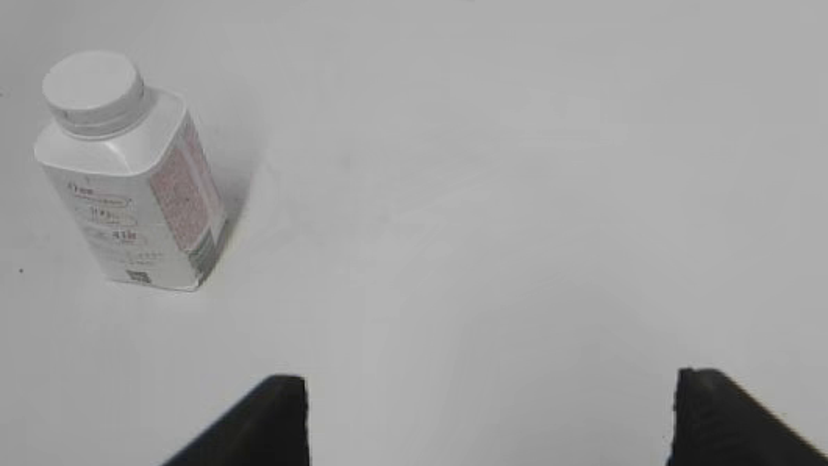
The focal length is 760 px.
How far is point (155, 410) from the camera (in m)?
0.375
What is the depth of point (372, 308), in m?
0.415
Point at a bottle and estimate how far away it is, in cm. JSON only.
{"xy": [146, 205], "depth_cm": 36.2}
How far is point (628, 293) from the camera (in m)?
0.428
